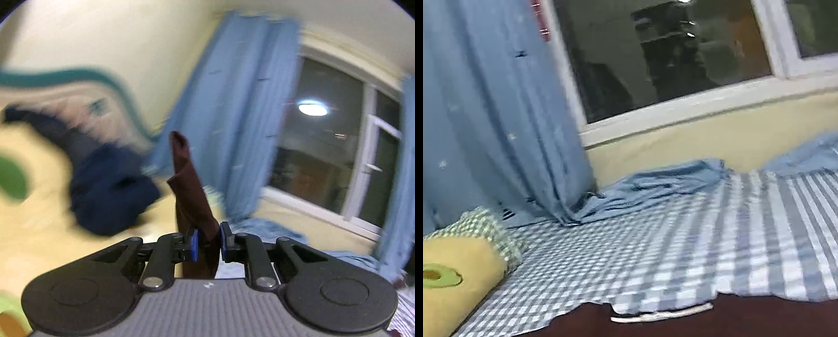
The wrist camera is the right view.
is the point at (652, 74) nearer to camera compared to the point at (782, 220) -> No.
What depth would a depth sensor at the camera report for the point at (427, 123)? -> Approximately 170 centimeters.
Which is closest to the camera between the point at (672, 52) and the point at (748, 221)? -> The point at (748, 221).
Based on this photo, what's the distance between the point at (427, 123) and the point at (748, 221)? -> Approximately 140 centimeters.
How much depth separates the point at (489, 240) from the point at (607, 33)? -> Approximately 55 centimeters.
